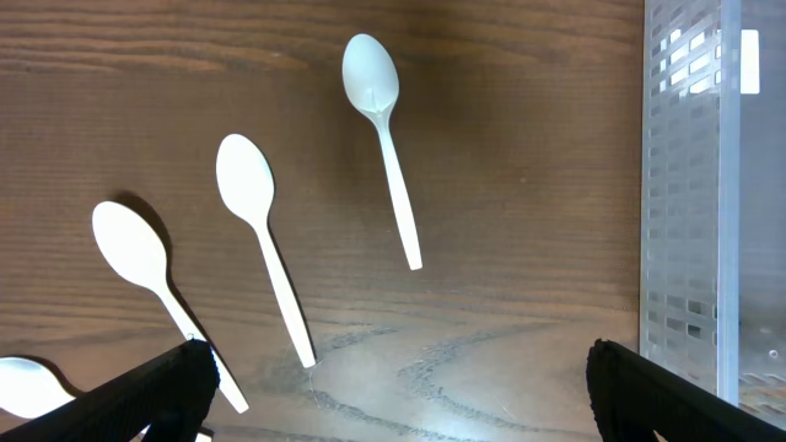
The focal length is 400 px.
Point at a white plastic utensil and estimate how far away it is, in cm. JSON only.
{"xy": [366, 69], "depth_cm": 27.6}
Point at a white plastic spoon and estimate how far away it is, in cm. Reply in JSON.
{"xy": [127, 238], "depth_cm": 26.8}
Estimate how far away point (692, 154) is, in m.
0.216
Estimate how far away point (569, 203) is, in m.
0.274
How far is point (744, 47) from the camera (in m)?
0.273
